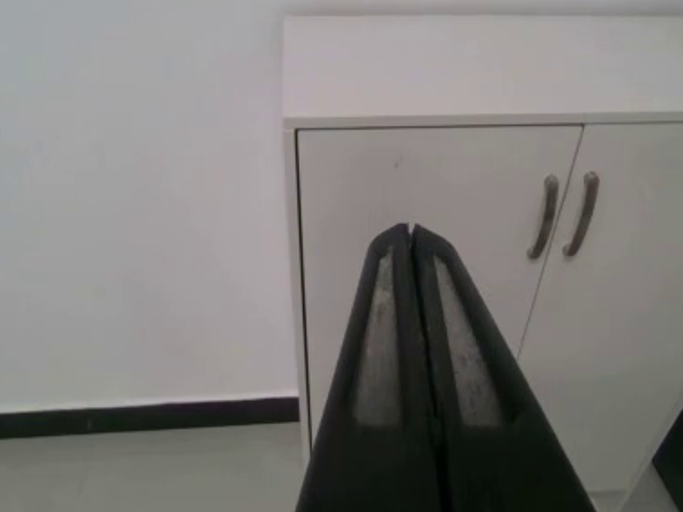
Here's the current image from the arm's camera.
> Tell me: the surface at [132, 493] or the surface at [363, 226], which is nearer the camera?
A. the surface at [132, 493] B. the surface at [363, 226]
B
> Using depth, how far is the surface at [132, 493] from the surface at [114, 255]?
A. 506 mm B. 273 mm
A
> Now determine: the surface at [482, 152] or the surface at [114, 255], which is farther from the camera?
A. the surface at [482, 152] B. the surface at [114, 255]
B
